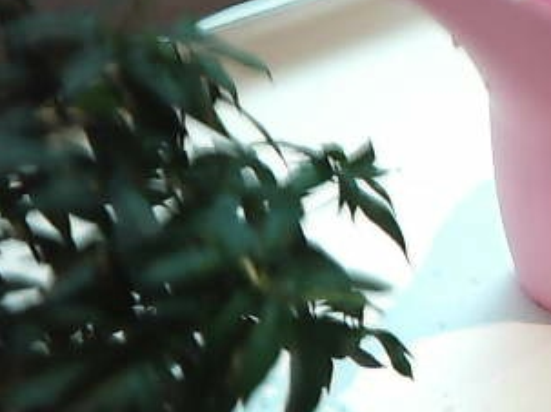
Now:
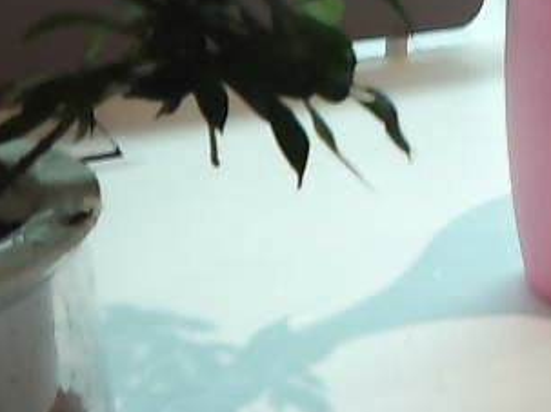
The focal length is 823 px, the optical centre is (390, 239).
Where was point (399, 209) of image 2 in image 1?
[403, 198]
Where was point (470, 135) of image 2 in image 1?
[465, 89]
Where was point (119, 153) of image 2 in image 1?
hidden
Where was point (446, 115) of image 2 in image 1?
[441, 61]
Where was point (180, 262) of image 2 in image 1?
hidden
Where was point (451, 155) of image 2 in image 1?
[449, 118]
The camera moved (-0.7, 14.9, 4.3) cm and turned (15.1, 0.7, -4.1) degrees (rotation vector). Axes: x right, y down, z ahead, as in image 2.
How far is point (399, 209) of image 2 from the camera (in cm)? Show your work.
Same point in image 1: (403, 198)
Lens distortion: small
Without the rotation = (403, 198) rotated by (-15.1, -0.7, 4.1) degrees = (388, 418)
Shift in y = 418 - 209 = 209 px
Pixels from centre = 418 - 239 = 179 px
Depth = (focal length * move down - pixels from centre * move ahead) / shift = (823 * 14.9 - 179 * 4.3) / 209 = (12262.7 - 769.7) / 209 = 11493 / 209 = 55.0 cm
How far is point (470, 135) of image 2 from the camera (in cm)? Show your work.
Same point in image 1: (465, 89)
Lens distortion: small
Without the rotation = (465, 89) rotated by (-15.1, -0.7, 4.1) degrees = (457, 313)
Shift in y = 313 - 135 = 178 px
Pixels from centre = 313 - 239 = 74 px
Depth = (focal length * move down - pixels from centre * move ahead) / shift = (823 * 14.9 - 74 * 4.3) / 178 = (12262.7 - 318.2) / 178 = 11944.5 / 178 = 67.1 cm
